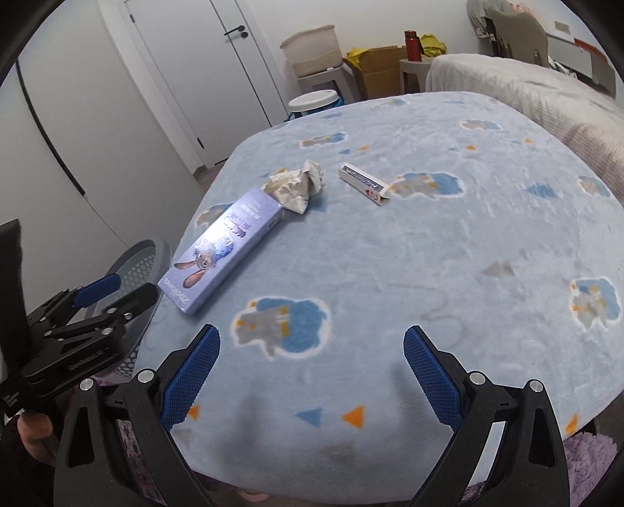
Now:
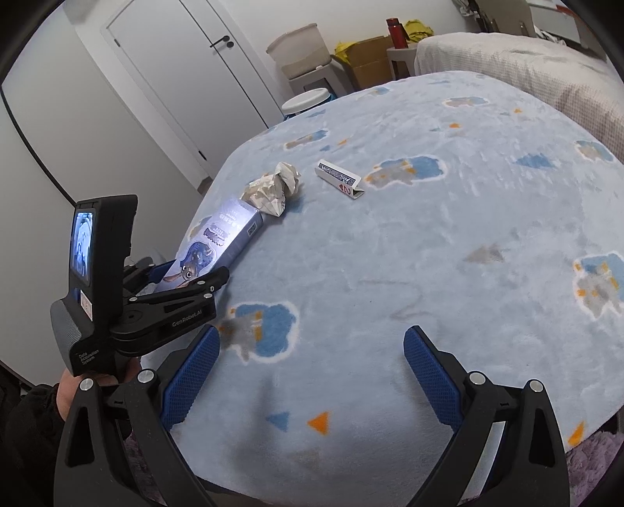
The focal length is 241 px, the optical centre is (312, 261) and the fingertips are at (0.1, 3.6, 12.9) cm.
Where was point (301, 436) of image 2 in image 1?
[335, 431]
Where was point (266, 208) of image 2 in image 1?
[289, 204]
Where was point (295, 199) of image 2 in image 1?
[316, 198]
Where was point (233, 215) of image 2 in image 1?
[256, 207]
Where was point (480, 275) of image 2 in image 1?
[495, 286]
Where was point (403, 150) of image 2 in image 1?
[423, 165]
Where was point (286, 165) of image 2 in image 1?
[313, 164]
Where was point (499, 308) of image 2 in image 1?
[511, 316]
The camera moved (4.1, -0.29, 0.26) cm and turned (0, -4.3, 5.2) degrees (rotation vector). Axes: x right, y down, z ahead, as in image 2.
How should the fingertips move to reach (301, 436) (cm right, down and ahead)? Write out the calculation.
Same point in image 1: (335, 431)
Lens distortion: too large to triangulate
Depth: about 12.2 cm
Right of the camera: about -0.7 cm
Down from the camera: about 11.1 cm
From the fingertips = (right, down, depth) - fingertips = (-0.7, 11.1, 12.2) - (0.1, 3.6, 12.9) = (-0.8, 7.5, -0.7) cm
Is that point where the fingertips would close? no
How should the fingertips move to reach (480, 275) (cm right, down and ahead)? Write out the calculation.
Same point in image 1: (495, 286)
Lens distortion: too large to triangulate
Depth: about 13.3 cm
Right of the camera: about 11.3 cm
Down from the camera: about 0.9 cm
From the fingertips = (right, down, depth) - fingertips = (11.3, 0.9, 13.3) - (0.1, 3.6, 12.9) = (11.2, -2.7, 0.4) cm
Is that point where the fingertips would close? no
